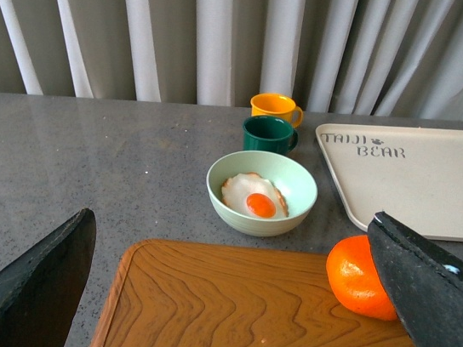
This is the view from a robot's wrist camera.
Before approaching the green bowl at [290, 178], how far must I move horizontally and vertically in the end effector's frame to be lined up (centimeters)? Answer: The alignment correction needed for the green bowl at [290, 178] in the tool frame is 11 cm to the right and 18 cm down.
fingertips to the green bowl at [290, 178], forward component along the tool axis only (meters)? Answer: 0.28 m more.
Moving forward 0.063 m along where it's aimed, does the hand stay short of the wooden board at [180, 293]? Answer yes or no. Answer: Yes.
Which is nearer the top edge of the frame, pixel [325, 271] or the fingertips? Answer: The fingertips are closer to the top edge than pixel [325, 271].
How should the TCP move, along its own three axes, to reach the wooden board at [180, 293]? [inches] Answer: It's 1 in to the left, 8 in down and 5 in forward in the gripper's frame.
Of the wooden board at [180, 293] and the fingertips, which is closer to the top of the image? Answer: The fingertips are closer to the top edge than the wooden board at [180, 293].
